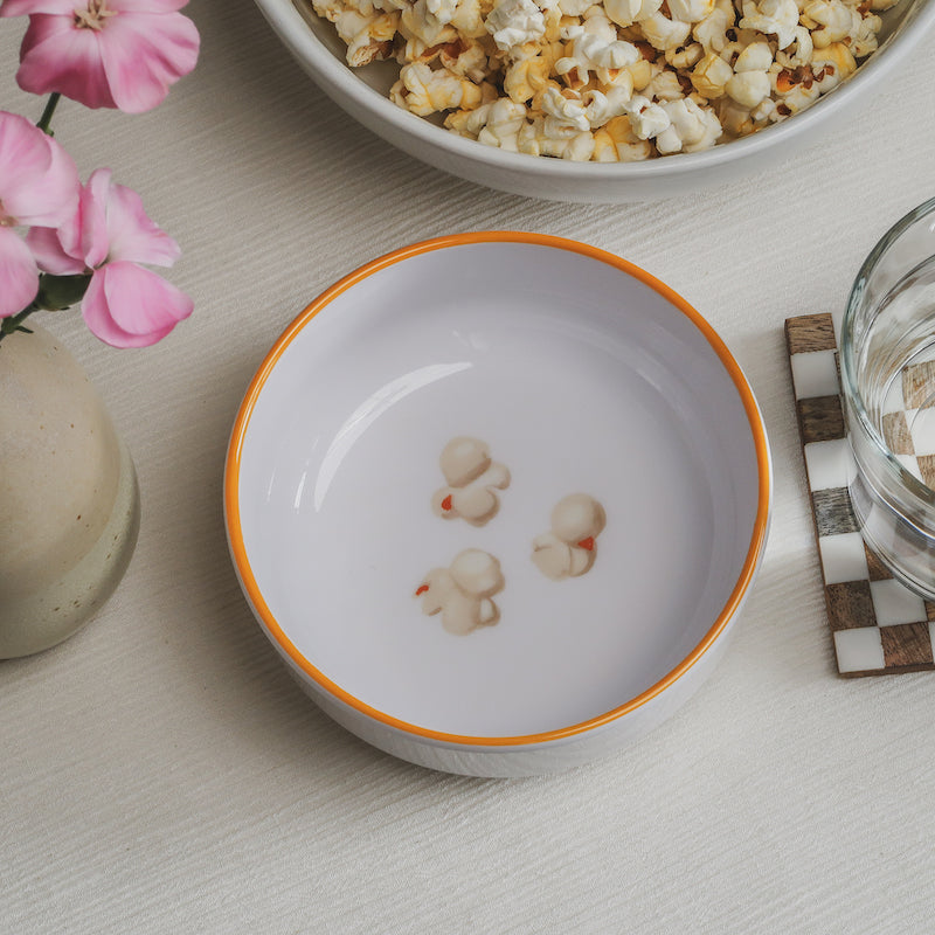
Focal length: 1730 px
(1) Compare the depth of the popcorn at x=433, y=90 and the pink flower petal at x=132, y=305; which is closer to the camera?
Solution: The pink flower petal
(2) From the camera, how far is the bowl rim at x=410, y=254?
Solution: Approx. 56.3 cm
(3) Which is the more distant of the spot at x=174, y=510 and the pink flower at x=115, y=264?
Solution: The spot at x=174, y=510
